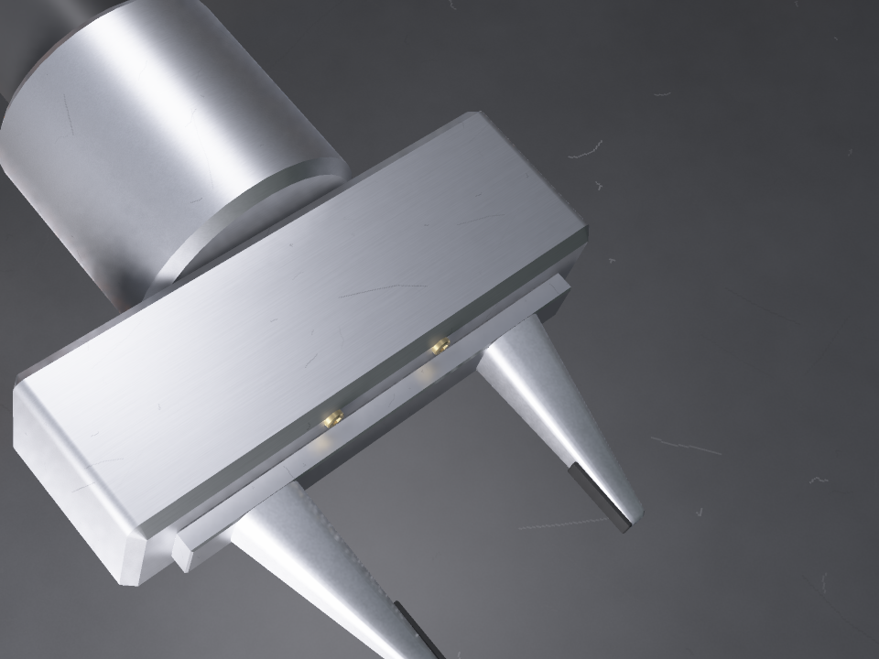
In this picture, how far from the camera is the spot at 336,297 in mm? Digits only.
=> 356
Does the camera see the spot at 483,349 at a greater distance than the spot at 72,544?
=> no
how far is the spot at 210,18 from the spot at 483,349 in real life
[mm] Digits only.
=> 109
Can you measure the spot at 72,544 to the spot at 406,189 in mm? Digits only.
=> 283
Depth estimate for the spot at 406,189, please. [mm] Digits only.
=> 377
